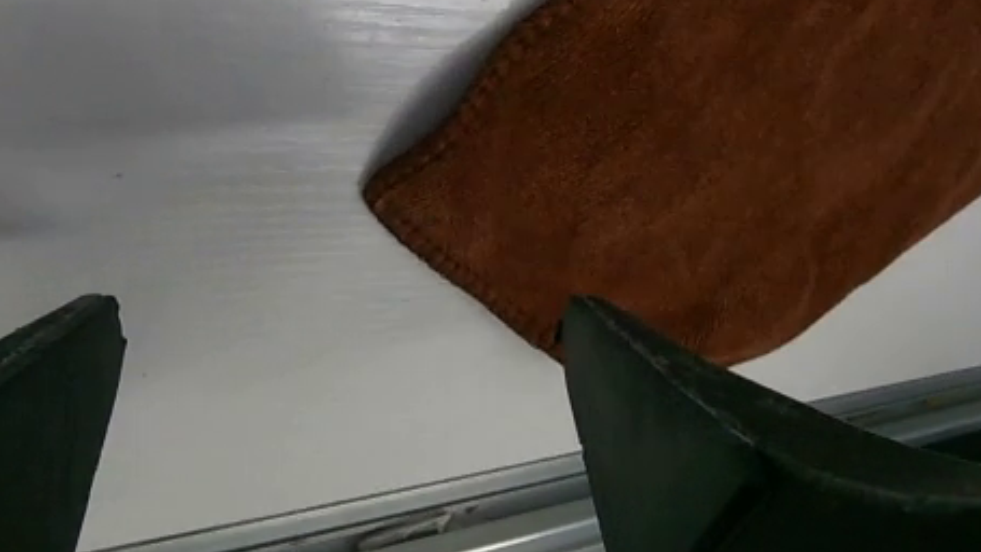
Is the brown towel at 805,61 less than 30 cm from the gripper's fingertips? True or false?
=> True
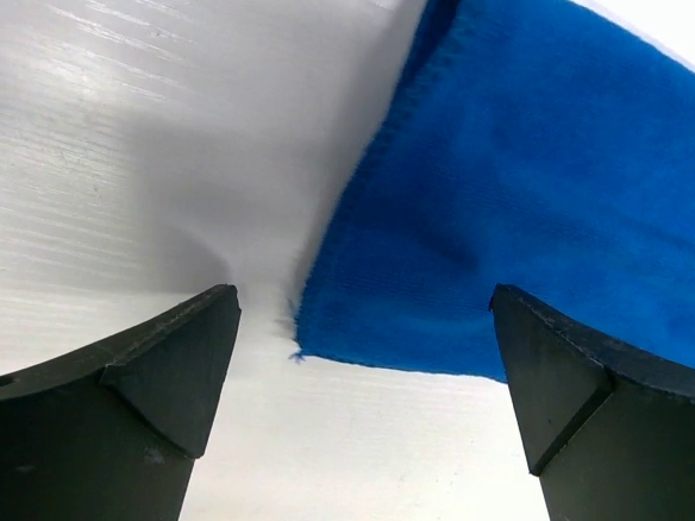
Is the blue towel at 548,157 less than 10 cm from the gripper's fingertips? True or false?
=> True
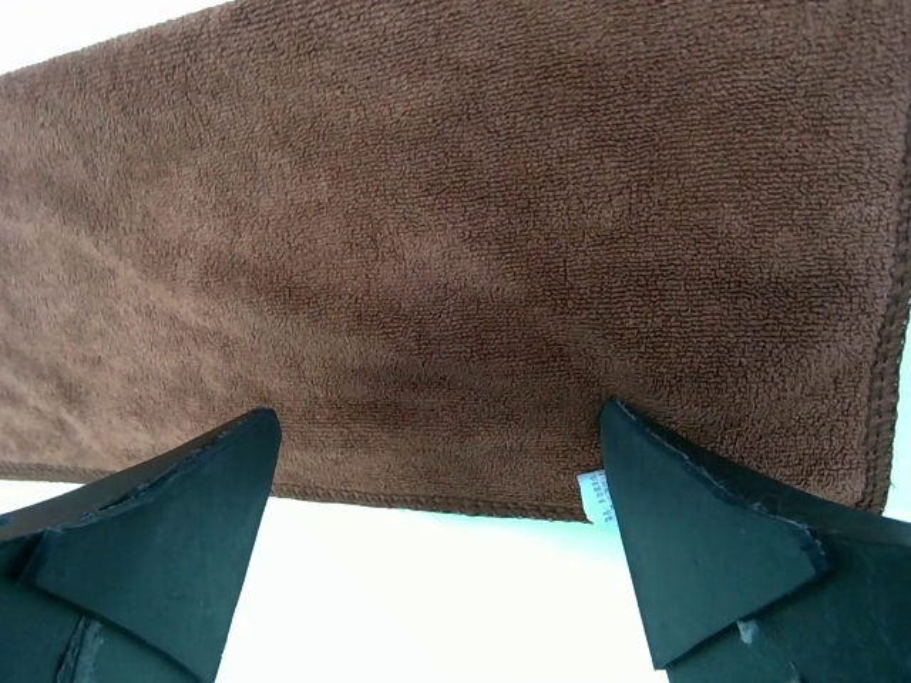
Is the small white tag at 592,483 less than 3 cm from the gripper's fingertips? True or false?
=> False
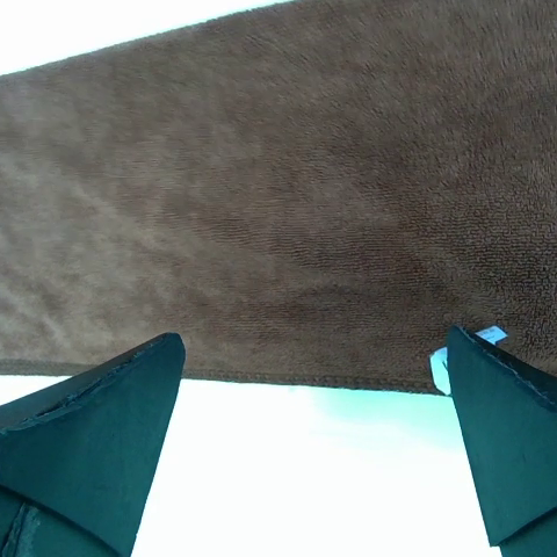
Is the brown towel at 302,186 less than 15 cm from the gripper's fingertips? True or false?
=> True
